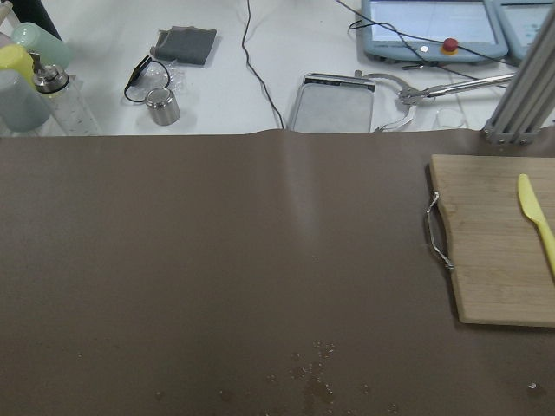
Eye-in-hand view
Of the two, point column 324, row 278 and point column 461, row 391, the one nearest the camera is point column 461, row 391.
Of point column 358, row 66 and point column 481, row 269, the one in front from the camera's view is point column 481, row 269.
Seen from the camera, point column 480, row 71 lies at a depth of 83.3 centimetres.
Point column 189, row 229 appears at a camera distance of 54.6 centimetres.
